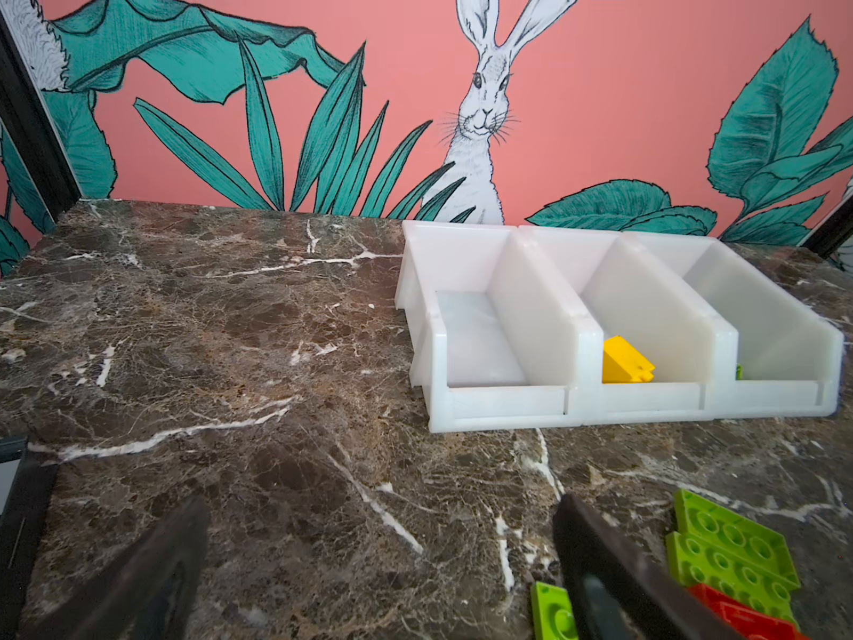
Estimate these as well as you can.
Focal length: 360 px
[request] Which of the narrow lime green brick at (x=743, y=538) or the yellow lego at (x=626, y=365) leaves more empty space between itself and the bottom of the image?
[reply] the yellow lego
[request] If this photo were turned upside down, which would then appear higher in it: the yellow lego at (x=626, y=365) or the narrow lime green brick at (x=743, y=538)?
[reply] the narrow lime green brick
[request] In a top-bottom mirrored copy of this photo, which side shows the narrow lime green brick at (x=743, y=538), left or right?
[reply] right
